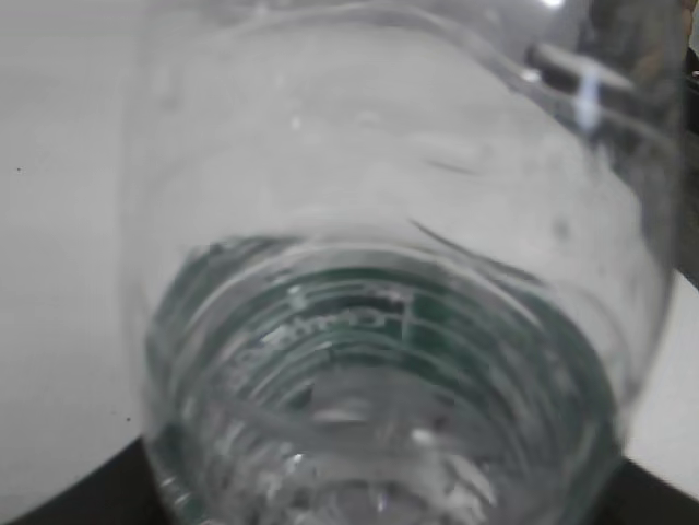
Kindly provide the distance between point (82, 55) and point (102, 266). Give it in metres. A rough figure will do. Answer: Just about 0.18 metres.
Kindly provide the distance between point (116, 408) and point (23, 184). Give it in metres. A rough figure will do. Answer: Just about 0.12 metres.
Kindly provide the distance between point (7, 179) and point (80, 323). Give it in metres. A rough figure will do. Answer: Just about 0.09 metres.
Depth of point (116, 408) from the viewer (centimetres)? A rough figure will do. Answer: I'd say 16 centimetres.
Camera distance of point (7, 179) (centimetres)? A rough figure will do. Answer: Close to 23 centimetres.
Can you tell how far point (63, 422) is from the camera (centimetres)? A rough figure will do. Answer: The depth is 16 centimetres.
